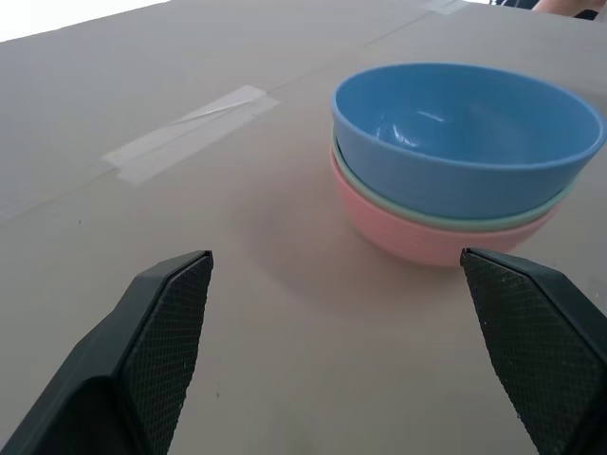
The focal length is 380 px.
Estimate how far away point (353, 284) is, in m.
0.227
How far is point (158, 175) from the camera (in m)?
0.316
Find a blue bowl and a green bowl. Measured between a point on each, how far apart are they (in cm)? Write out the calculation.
Blue bowl: at (431, 130), depth: about 27.3 cm
Green bowl: at (510, 222), depth: about 18.4 cm
Offset across the image: about 7.0 cm
Depth offset = 27.3 - 18.4 = 8.9 cm
Distance = sqrt(offset across the image^2 + depth offset^2) = sqrt(7.0^2 + 8.9^2) = 11.3 cm
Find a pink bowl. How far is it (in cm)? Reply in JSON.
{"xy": [415, 242], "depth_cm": 20.2}
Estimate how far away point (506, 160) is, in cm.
24.4
